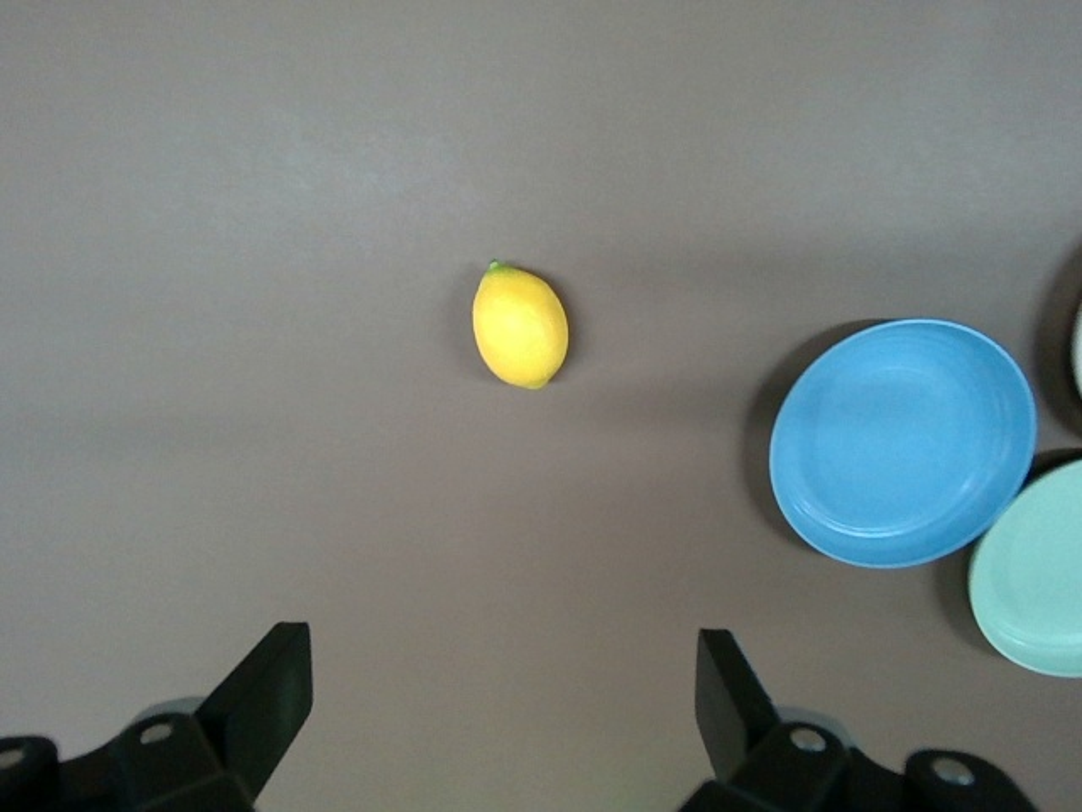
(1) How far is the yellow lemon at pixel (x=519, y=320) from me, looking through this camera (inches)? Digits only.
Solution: 17.1
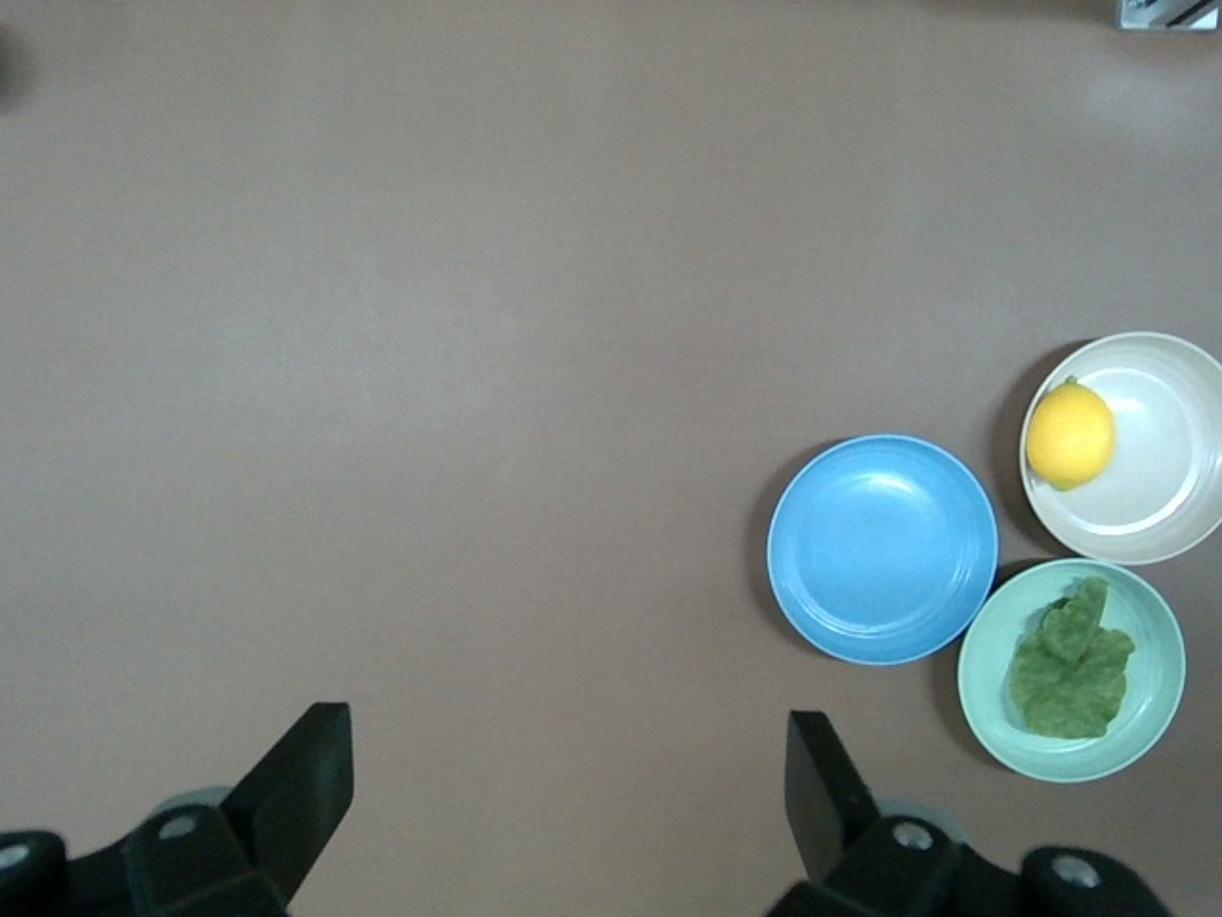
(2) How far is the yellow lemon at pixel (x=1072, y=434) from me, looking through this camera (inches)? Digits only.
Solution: 23.7
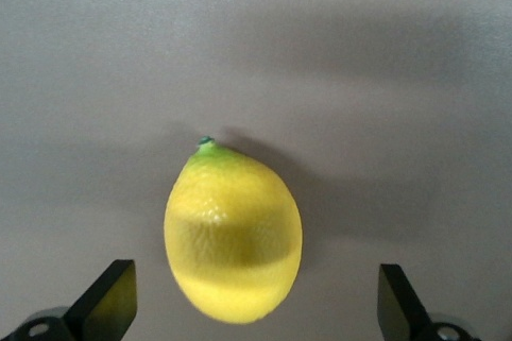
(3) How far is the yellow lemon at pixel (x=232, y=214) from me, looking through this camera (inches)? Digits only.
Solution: 6.7
